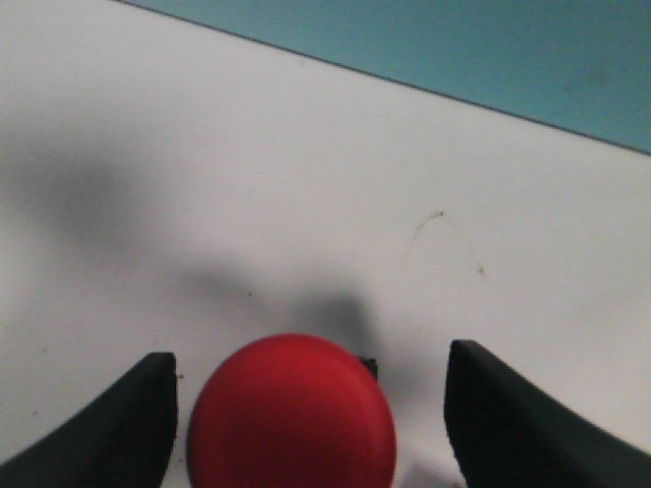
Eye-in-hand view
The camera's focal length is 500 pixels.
Find the depth of the surface at (x=282, y=154).
18.0 centimetres
Need depth of the surface at (x=294, y=314) from the camera.
17.0 centimetres
What is the depth value of the surface at (x=403, y=90)?
18.3 centimetres
Based on this photo, what's the distance between the surface at (x=294, y=314) and the surface at (x=403, y=90)?
9.0 centimetres
